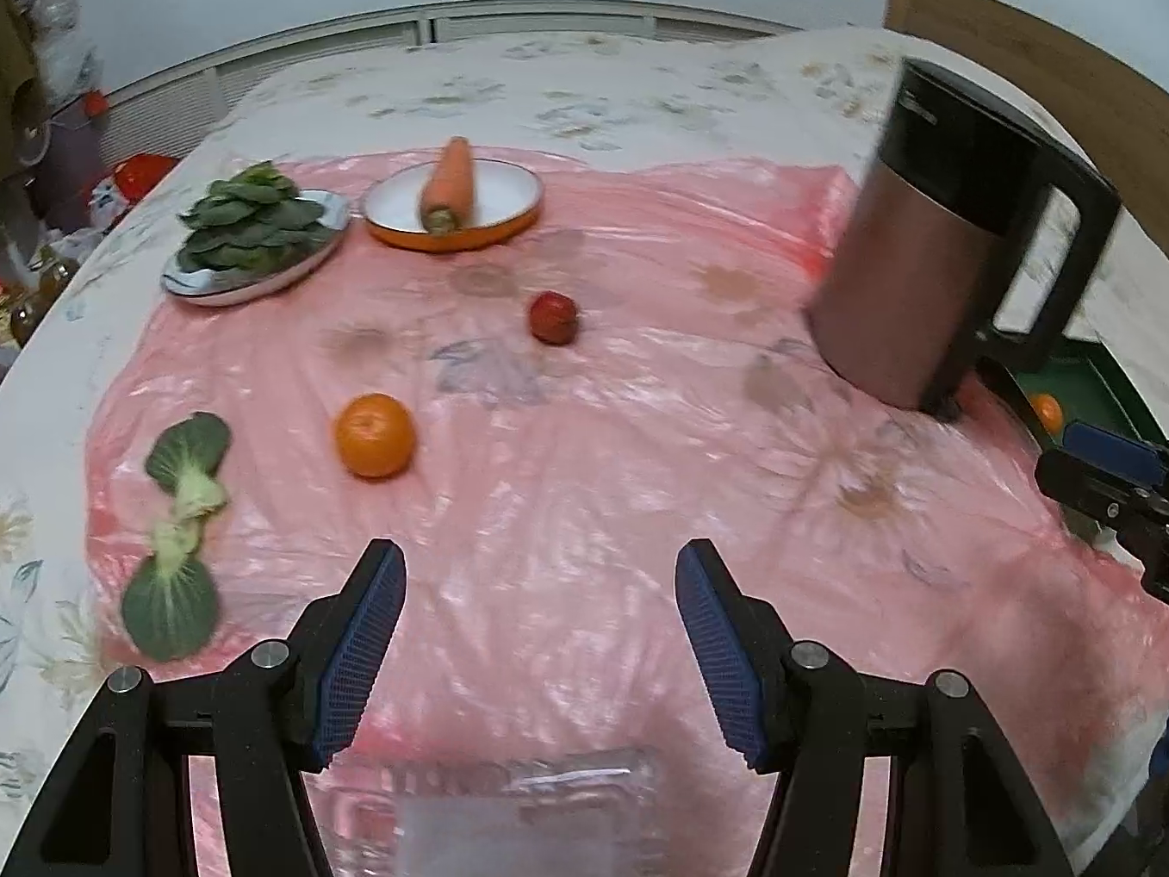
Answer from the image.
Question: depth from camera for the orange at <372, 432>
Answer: around 26.6 centimeters

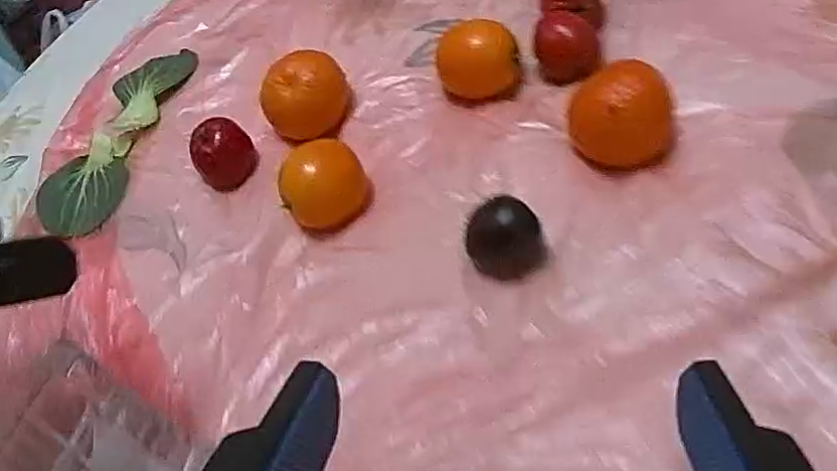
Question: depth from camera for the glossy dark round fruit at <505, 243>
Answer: around 20.9 centimeters

